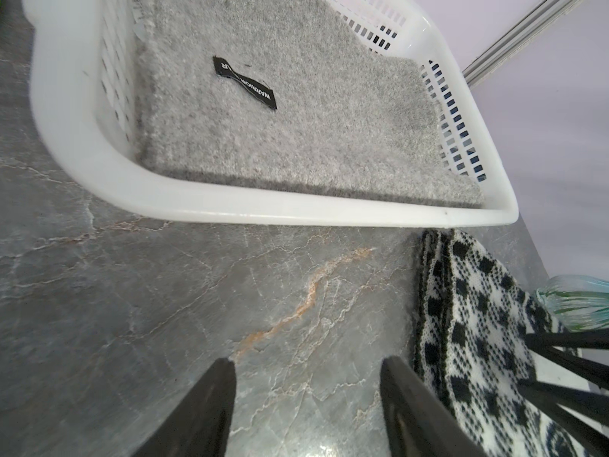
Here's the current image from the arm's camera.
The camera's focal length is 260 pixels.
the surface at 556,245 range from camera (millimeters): 560
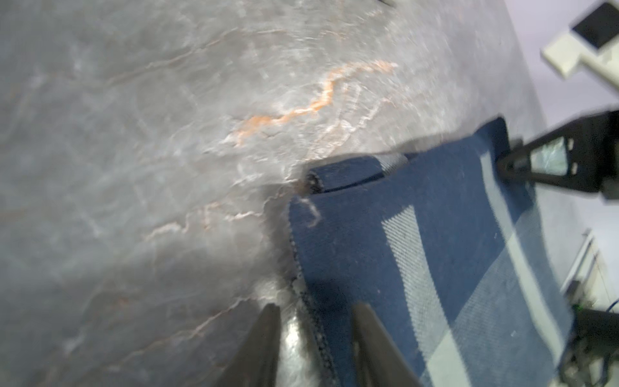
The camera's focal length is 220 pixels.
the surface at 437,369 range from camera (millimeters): 130
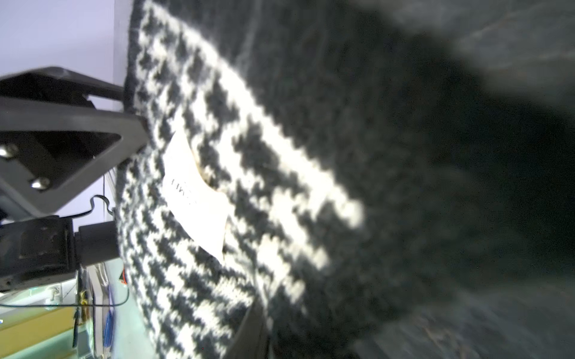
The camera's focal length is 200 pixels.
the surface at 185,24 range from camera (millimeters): 93
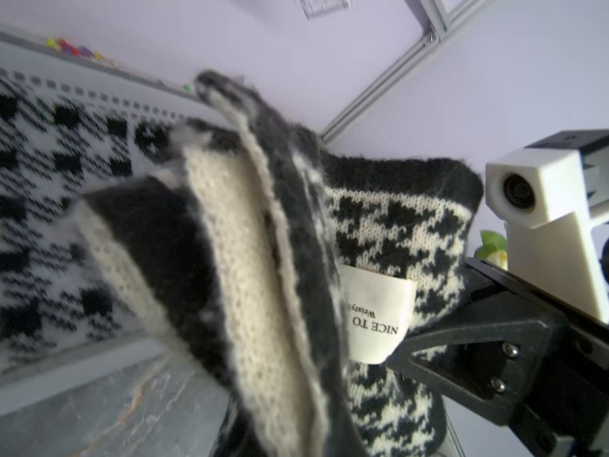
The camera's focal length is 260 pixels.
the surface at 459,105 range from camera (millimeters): 628
